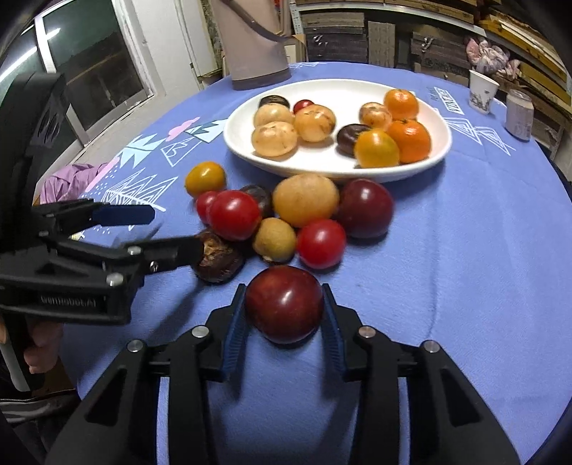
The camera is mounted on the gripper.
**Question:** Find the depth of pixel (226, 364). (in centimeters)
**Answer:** approx. 6.8cm

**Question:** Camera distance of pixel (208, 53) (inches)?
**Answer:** approx. 45.7in

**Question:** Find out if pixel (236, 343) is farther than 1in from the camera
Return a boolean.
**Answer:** true

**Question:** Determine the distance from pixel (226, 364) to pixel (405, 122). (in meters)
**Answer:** approx. 0.212m

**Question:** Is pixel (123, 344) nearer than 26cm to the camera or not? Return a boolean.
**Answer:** true

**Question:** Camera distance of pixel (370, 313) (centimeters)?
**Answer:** approx. 11.6cm

